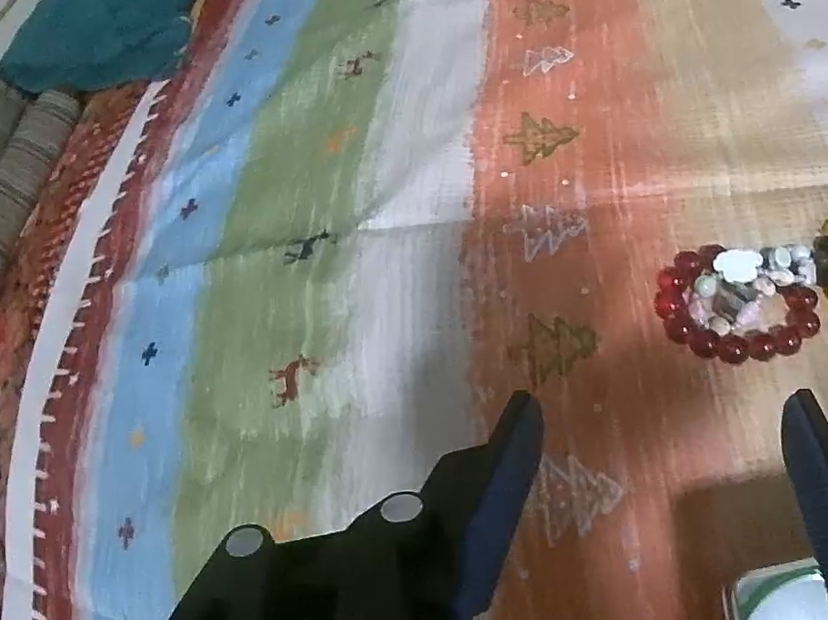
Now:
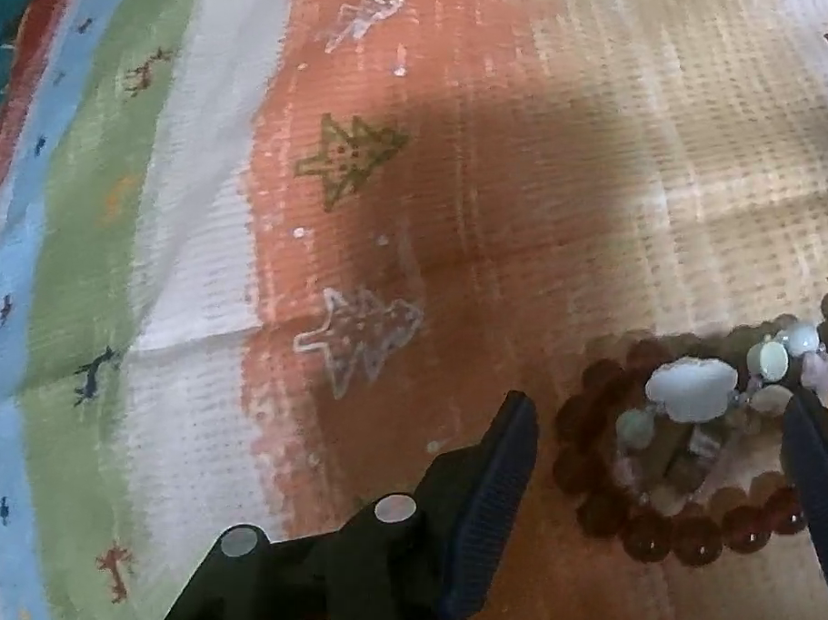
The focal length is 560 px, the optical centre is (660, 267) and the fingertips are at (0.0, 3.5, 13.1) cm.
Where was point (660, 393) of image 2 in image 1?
[721, 265]
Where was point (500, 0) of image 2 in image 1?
[633, 66]
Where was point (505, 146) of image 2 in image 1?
[638, 144]
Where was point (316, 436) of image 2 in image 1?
[508, 280]
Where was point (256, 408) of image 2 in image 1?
[469, 260]
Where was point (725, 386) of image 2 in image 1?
[755, 263]
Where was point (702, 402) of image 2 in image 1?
[743, 270]
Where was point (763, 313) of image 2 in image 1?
[779, 240]
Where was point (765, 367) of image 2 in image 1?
[778, 260]
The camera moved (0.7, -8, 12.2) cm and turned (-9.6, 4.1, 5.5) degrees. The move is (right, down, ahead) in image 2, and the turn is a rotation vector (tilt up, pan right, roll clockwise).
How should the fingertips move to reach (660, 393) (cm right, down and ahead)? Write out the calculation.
Same point in image 1: (721, 265)
Lens distortion: small
Without the rotation = (721, 265) rotated by (9.6, -4.1, -5.5) degrees = (676, 167)
Shift in y = 167 − 393 = -226 px
Pixels from centre = 167 − 267 = -100 px
Depth = (focal length × move down − pixels from centre × move ahead) / shift = (560 × (-8) − (-100) × 12.2) / (-226) = (-4480 − (-1220)) / (-226) = -3260 / (-226) = 14.4 cm
Right of the camera = (x − centre x) × depth / focal length = (660 − 660) × 14.4 / 560 = 0.0 cm
Down from the camera = (y − centre y) × depth / focal length = (393 − 267) × 14.4 / 560 = 3.2 cm
From the fingertips = (right, down, depth) − fingertips = (0.0, 3.2, 14.4) − (0.0, 3.5, 13.1) = (0.0, -0.3, 1.3) cm
Between the fingers? maybe
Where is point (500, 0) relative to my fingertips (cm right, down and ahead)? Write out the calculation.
Same point in image 1: (633, 66)
Lens distortion: too large to triangulate
Depth ≈ 19.7 cm
Right of the camera ≈ -6.3 cm
Down from the camera ≈ -10.6 cm
From the fingertips = (right, down, depth) − fingertips = (-6.3, -10.6, 19.7) − (0.0, 3.5, 13.1) = (-6.3, -14.1, 6.6) cm
Between the fingers? no
